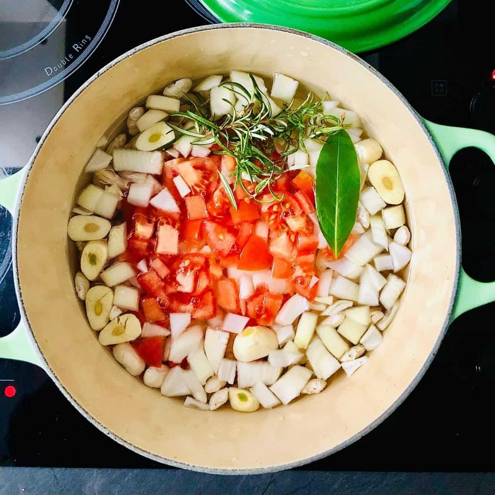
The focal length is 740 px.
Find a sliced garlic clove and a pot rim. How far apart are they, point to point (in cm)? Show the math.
Sliced garlic clove: at (254, 343), depth ~ 44.2 cm
Pot rim: at (220, 470), depth ~ 39.9 cm
Gap in the image plane ~ 6.5 cm
Depth gap = 44.2 - 39.9 = 4.3 cm
Straight-line distance = sqrt(gap in the image plane**2 + depth gap**2) = sqrt(6.5**2 + 4.3**2) = 7.8 cm
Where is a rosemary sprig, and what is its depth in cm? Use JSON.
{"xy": [257, 134], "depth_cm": 42.5}
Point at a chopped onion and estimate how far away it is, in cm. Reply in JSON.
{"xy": [137, 161], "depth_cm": 44.8}
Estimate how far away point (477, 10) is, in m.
0.44
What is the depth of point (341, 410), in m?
0.44
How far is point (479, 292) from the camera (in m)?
0.40
